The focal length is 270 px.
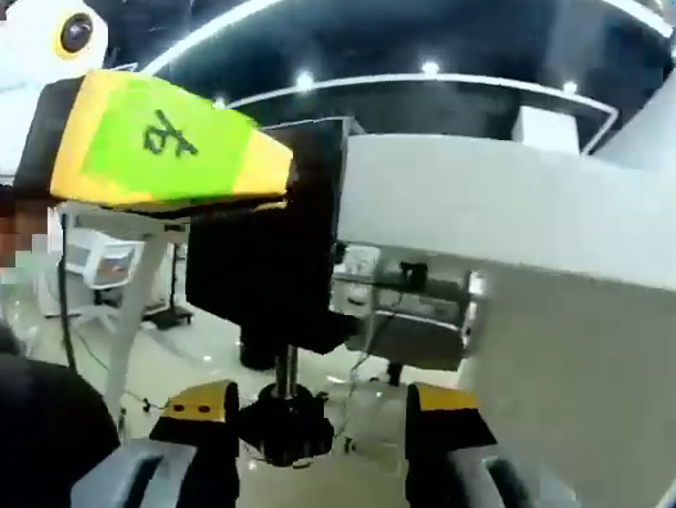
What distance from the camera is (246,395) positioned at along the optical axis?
101.5 cm

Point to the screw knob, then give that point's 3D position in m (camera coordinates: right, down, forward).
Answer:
[284,421], at (-0.018, 0.060, 0.082)

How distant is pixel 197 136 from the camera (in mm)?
39

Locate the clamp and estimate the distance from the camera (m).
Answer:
[179, 144], 0.037 m

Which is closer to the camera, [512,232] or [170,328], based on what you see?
[512,232]

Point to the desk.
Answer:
(519, 202)

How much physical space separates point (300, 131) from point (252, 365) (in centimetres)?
143.6

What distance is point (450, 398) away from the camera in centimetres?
8.2

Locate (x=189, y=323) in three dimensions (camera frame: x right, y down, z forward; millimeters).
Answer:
(-1015, 480, 1623)

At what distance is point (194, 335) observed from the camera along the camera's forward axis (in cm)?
148.0

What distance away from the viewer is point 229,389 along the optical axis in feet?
0.294

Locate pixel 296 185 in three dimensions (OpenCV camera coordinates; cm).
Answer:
(-0.9, -1.6, 6.0)

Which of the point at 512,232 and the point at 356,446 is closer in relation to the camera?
the point at 512,232

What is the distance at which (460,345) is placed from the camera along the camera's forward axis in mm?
846

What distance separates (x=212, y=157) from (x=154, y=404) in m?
1.142

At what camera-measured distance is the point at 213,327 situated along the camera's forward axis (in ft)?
5.445

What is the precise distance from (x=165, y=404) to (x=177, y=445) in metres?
1.086

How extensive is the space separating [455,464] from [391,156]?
0.249 feet

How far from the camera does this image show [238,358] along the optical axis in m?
1.335

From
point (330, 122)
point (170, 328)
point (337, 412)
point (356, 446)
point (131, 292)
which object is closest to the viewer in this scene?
point (330, 122)
